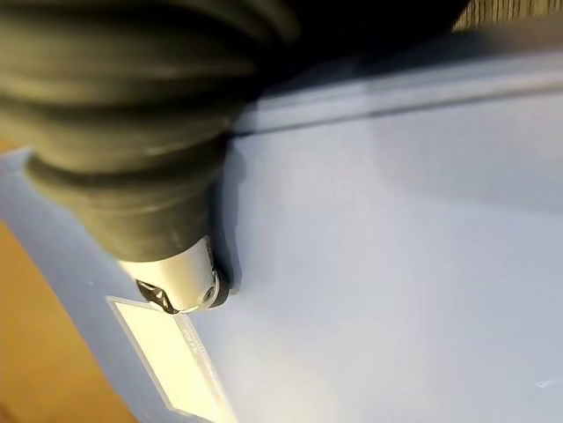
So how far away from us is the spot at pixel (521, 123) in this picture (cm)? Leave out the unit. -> 7.0
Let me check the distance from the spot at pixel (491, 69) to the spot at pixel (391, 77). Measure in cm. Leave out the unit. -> 2.4
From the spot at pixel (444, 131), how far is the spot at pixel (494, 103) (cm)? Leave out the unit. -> 1.3
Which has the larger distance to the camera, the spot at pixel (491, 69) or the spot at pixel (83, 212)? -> spot at pixel (83, 212)
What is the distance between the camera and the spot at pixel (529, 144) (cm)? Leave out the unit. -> 7.1
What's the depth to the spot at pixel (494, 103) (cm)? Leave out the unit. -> 7.2
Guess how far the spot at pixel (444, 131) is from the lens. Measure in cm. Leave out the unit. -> 8.0
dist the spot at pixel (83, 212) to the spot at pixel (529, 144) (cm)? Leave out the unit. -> 13.4
